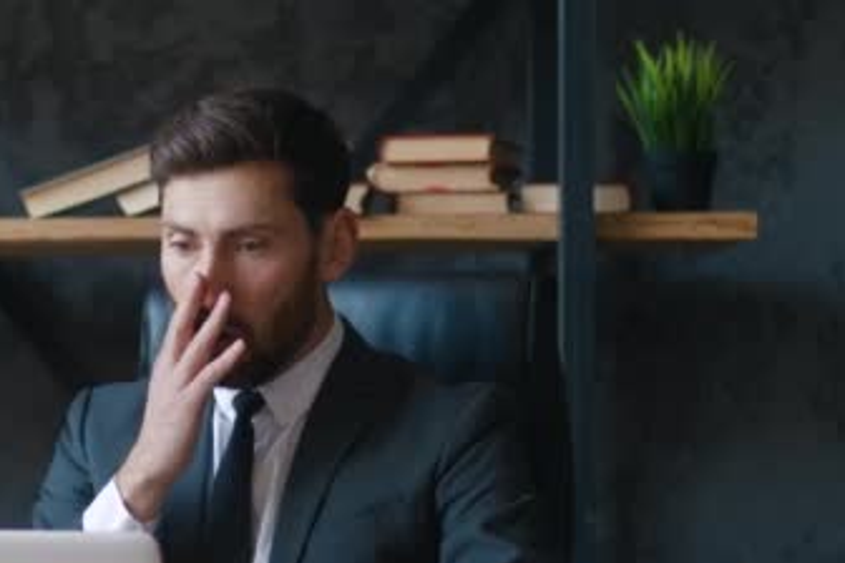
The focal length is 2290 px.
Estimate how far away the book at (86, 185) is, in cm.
294.1
